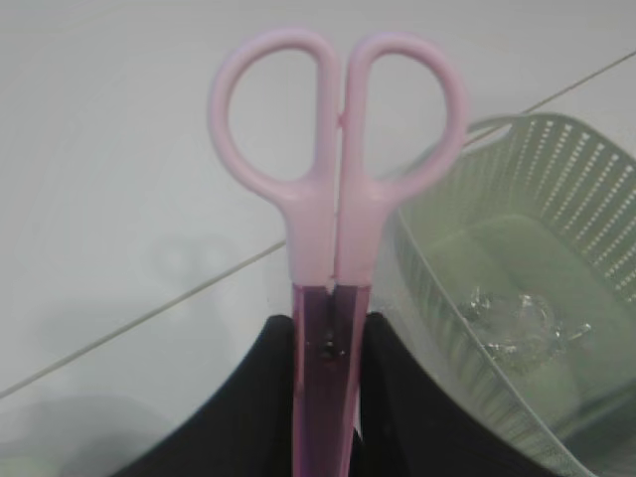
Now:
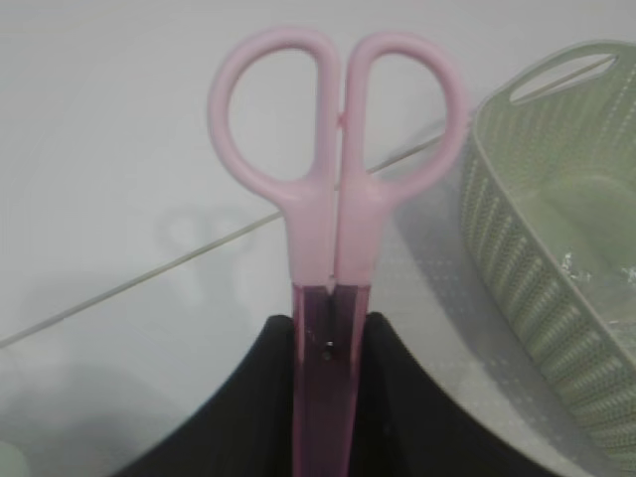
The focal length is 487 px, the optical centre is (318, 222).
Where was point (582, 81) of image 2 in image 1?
[487, 145]
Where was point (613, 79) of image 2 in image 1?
[513, 141]
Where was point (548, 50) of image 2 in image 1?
[479, 105]
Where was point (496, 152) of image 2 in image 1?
[424, 202]
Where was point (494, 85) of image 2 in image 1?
[433, 138]
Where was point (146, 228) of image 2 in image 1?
[142, 274]
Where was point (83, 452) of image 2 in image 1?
[97, 463]
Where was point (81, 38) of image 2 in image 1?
[81, 108]
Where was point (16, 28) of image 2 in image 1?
[23, 101]
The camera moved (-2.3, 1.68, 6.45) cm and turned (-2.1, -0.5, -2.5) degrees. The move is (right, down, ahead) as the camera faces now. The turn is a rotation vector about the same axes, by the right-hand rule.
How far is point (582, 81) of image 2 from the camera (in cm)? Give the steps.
Same point in image 1: (487, 145)
Lens distortion: small
With the camera's turn undone = (487, 145) rotated by (2.1, 0.5, 2.5) degrees = (496, 134)
Parallax in x = 496 - 582 = -86 px
Pixels from centre = 496 - 318 = 178 px
Depth = (focal length · move right - pixels from centre · move ahead) / parallax = (487 · (-2.3) - 178 · 6.45) / (-86) = (-1120.1 - 1148.1) / (-86) = -2268.2 / (-86) = 26.4 cm
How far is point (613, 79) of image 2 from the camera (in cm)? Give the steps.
Same point in image 1: (513, 141)
Lens distortion: small
With the camera's turn undone = (513, 141) rotated by (2.1, 0.5, 2.5) degrees = (523, 131)
Parallax in x = 523 - 613 = -90 px
Pixels from centre = 523 - 318 = 205 px
Depth = (focal length · move right - pixels from centre · move ahead) / parallax = (487 · (-2.3) - 205 · 6.45) / (-90) = (-1120.1 - 1322.25) / (-90) = -2442.35 / (-90) = 27.1 cm
